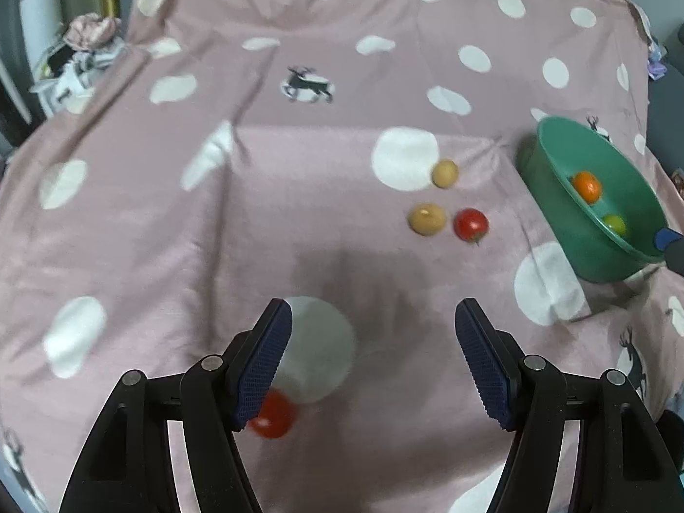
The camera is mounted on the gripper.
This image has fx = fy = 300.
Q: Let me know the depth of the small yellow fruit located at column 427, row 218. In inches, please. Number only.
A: 9.1
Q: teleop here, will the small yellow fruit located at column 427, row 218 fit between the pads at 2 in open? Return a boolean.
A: true
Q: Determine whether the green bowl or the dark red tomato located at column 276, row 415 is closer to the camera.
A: dark red tomato
